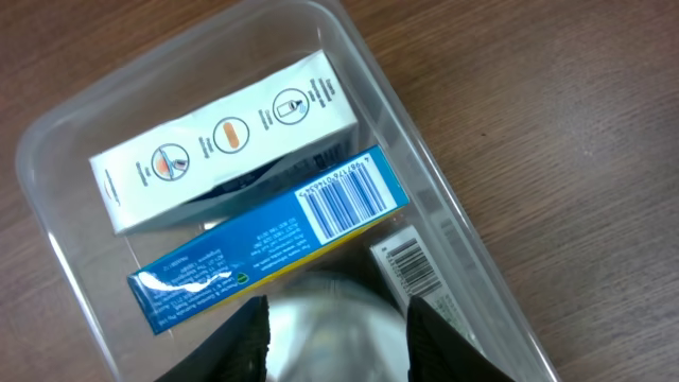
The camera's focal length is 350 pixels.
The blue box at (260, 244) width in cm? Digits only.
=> 2.7
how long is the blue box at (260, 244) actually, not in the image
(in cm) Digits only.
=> 11.1
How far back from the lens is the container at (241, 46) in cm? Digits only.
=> 22.7
